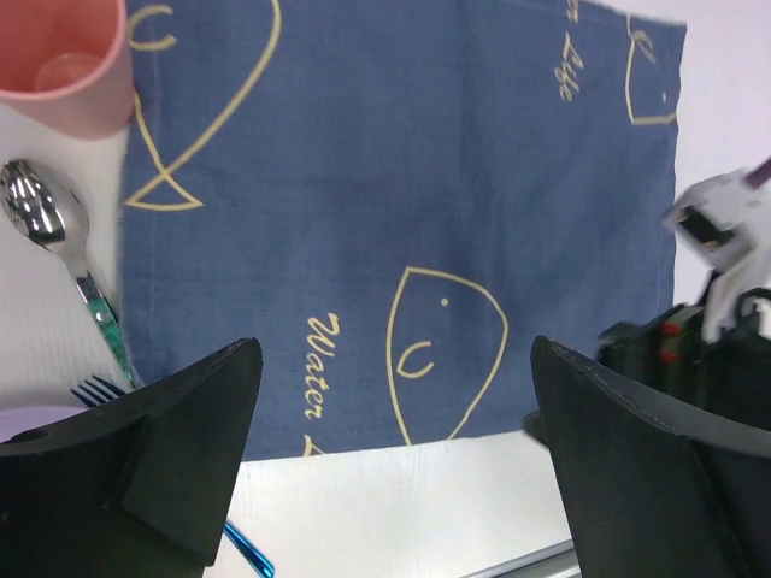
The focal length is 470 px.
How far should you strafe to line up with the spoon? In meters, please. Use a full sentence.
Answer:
Compared with the fingertips, the spoon sits off to the side by 0.227 m to the left.
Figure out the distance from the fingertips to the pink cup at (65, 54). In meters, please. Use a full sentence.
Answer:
Measured from the fingertips, the pink cup at (65, 54) is 0.325 m away.
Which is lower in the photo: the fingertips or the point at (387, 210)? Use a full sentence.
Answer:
The fingertips are lower in the photo.
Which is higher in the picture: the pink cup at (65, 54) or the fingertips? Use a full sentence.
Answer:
In the picture, the pink cup at (65, 54) appears higher than the fingertips.
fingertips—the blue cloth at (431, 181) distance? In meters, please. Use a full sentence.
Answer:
The gap between the jaw tips and the blue cloth is about 0.289 m.
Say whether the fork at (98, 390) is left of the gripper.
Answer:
yes
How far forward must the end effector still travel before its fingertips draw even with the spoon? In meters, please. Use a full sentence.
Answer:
Only counting the approach direction, the spoon is forward of the fingertip plane by 0.150 m.
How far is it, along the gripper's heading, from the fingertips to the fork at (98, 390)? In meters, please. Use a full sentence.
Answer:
Counting only the direction the gripper points, the fork at (98, 390) is ahead of the jaw tips by 0.075 m.
